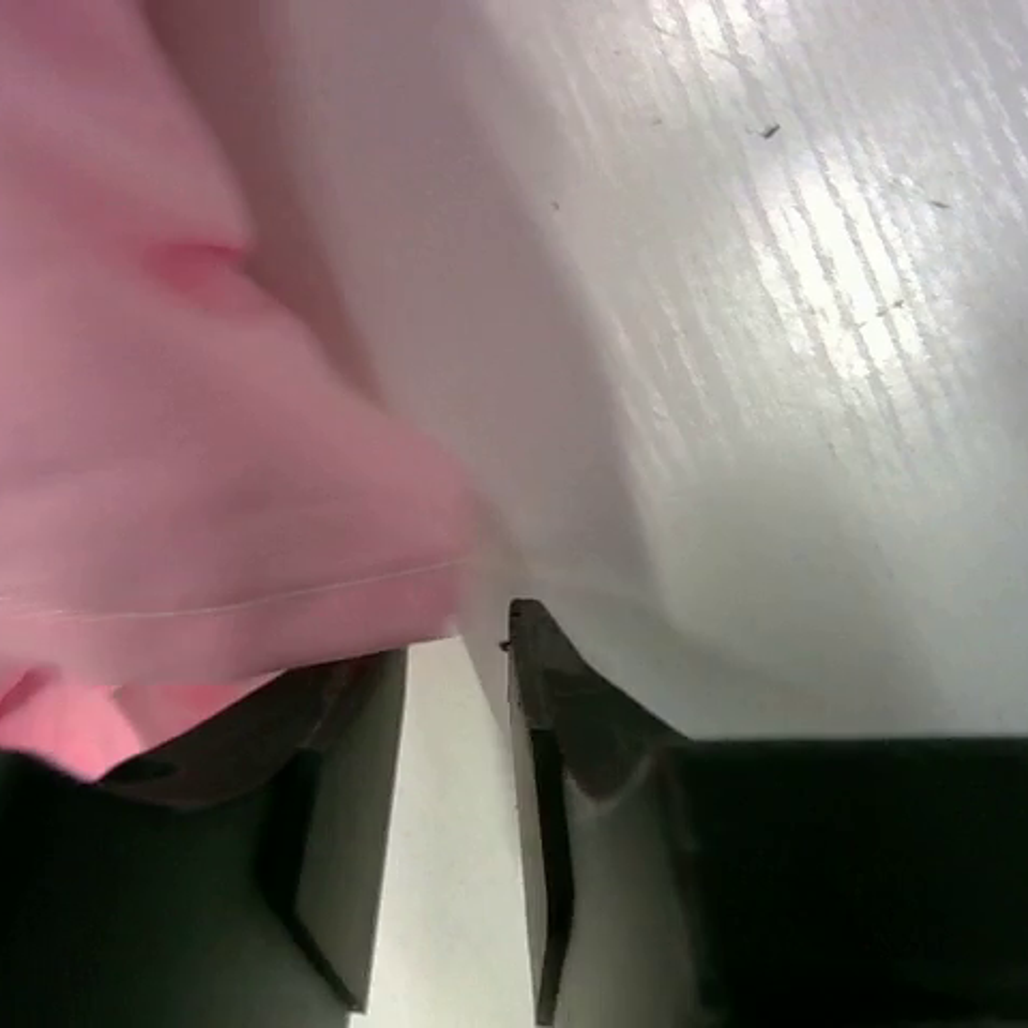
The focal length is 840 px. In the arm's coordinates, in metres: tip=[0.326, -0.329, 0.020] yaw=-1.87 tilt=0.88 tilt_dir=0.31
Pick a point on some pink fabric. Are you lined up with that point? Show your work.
Pink fabric: at (93, 480)
Spot straight below the gripper: (492, 601)
Gap right in the picture: about -0.023 m
Gap up in the picture: about 0.030 m
Picture right, in the arm's axes = (cos(yaw), sin(yaw)) = (cos(-1.87), sin(-1.87)) = (-0.295, -0.956)
Picture up, in the arm's axes = (-sin(yaw), cos(yaw)) = (0.956, -0.295)
Move = gap right * picture right + gap up * picture up = -0.023 * (-0.295, -0.956) + 0.030 * (0.956, -0.295) = (0.035, 0.013) m
New position = tip + move = (0.326, -0.329) + (0.035, 0.013) = (0.361, -0.316) m
Distance to move = sqrt(0.035^2 + 0.013^2) = 0.037 m
Lined up (within 0.02 m)? 0.037 >= 0.02, so no
